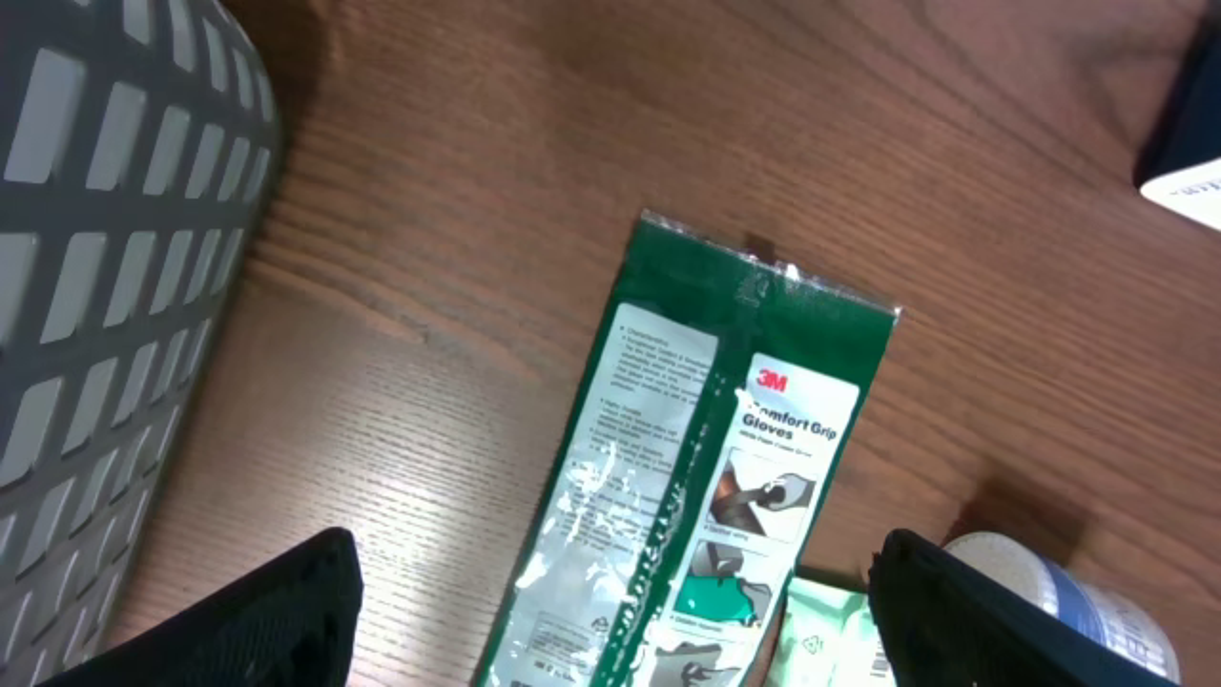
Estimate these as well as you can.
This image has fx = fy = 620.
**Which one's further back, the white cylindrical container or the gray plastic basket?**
the white cylindrical container

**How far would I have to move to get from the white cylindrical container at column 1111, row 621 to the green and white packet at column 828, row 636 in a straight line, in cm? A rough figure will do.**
13cm

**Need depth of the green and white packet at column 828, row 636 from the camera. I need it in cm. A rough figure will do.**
32cm

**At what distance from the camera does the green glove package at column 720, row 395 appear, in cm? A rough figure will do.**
30cm

